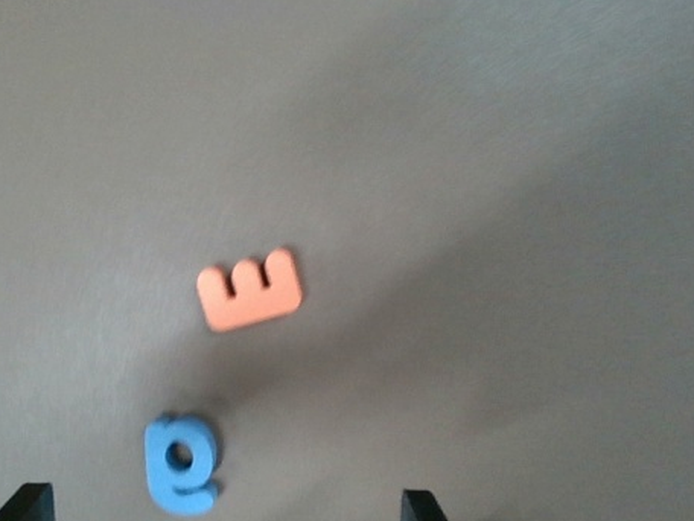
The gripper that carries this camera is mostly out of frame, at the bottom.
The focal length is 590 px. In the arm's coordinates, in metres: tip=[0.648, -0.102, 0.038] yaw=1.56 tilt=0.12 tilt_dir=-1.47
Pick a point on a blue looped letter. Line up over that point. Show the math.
Blue looped letter: pixel (180, 486)
Going straight down, the gripper lands at: (250, 458)
Gap right in the image ≈ -0.024 m
Gap up in the image ≈ -0.008 m
Image right, in the arm's axes = (cos(yaw), sin(yaw)) = (cos(1.56), sin(1.56)) = (0.011, 1.000)
Image up, in the arm's axes = (-sin(yaw), cos(yaw)) = (-1.000, 0.011)
Move = gap right · image right + gap up · image up = -0.024 · (0.011, 1.000) + (-0.008) · (-1.000, 0.011) = (0.008, -0.024) m
Goal = tip + move = (0.648, -0.102) + (0.008, -0.024) = (0.656, -0.126) m
Distance to move = √(0.008² + (-0.024)²) = 0.025 m
Lined up before the move (within 0.02 m)? 0.025 ≥ 0.02, so no
